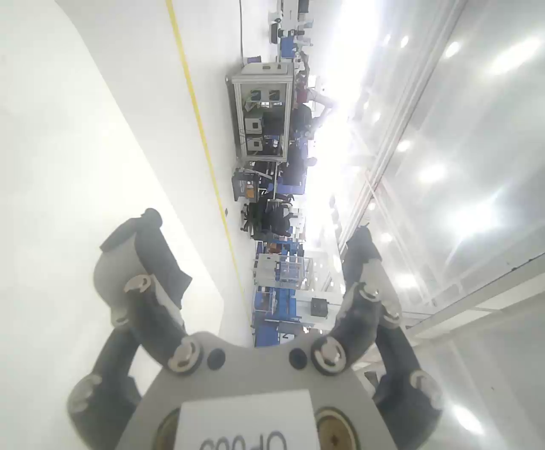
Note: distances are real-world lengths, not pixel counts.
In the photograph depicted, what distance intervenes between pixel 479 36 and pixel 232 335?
6.96 m

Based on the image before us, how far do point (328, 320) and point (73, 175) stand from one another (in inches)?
276.88

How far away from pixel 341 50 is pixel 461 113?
2.77m

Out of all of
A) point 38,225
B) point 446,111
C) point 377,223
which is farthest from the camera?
point 377,223

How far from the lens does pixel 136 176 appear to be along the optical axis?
328mm

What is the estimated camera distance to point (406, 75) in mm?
3948

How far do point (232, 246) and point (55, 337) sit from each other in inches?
131.36

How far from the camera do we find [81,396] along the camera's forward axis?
0.06m

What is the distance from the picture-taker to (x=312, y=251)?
6.62m

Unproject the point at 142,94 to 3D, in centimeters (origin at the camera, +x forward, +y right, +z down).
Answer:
(119.0, -75.0, -80.8)

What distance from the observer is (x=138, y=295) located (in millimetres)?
73

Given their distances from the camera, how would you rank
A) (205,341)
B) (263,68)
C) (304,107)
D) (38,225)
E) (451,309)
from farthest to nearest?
(451,309), (304,107), (263,68), (38,225), (205,341)

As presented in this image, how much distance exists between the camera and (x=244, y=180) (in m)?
3.08

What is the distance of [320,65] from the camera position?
4419 millimetres

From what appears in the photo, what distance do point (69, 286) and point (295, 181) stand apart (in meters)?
3.35

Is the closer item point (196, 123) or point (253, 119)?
point (196, 123)

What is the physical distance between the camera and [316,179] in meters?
5.63

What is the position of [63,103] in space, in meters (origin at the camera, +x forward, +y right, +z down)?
(0.214, -0.224, -0.135)

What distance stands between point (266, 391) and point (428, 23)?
636.5 cm

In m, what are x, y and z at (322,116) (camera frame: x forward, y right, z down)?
(3.132, 0.997, -1.770)

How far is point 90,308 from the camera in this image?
0.26 m

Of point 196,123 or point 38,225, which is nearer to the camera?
point 38,225

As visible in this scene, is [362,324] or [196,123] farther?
[196,123]
